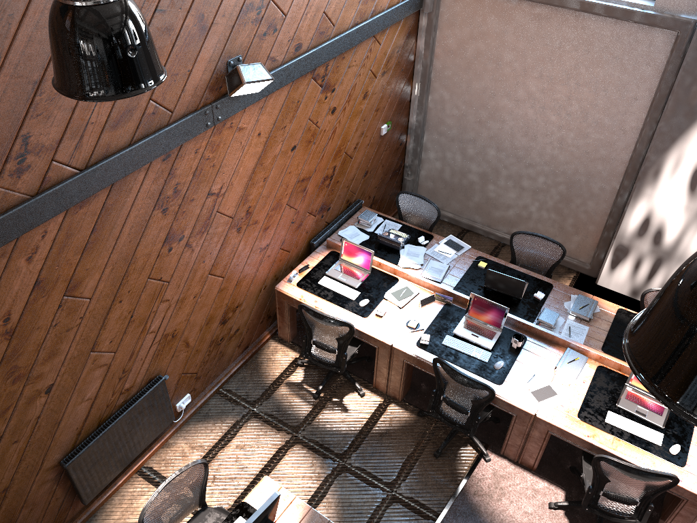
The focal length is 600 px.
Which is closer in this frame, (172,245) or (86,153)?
(86,153)

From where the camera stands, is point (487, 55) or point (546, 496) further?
point (487, 55)

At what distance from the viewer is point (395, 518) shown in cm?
507

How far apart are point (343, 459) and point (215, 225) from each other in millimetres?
2388

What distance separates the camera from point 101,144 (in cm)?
377

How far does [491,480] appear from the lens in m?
5.35

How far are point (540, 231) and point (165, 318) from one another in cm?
481

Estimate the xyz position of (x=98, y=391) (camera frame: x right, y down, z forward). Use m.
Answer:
(-1.91, 1.00, 4.61)

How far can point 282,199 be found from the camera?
5827 millimetres

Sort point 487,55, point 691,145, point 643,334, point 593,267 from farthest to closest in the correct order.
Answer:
point 593,267 → point 487,55 → point 691,145 → point 643,334

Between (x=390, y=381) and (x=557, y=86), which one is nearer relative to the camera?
(x=390, y=381)

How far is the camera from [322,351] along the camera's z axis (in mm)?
5848

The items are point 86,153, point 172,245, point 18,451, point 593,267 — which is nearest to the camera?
point 86,153

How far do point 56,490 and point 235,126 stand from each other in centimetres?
313

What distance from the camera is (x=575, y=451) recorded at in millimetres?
5595

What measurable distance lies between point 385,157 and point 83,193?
440 centimetres

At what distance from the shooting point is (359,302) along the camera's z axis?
593cm

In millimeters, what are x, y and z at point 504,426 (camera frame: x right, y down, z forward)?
(1488, 1579, 5774)

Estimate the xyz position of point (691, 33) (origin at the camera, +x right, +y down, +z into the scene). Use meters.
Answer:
(3.13, -2.08, 5.50)

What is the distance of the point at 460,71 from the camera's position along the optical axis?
7.03 meters

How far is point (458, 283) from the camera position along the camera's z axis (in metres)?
6.21

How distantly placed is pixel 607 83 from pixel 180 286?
4.70m

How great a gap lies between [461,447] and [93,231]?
372 centimetres
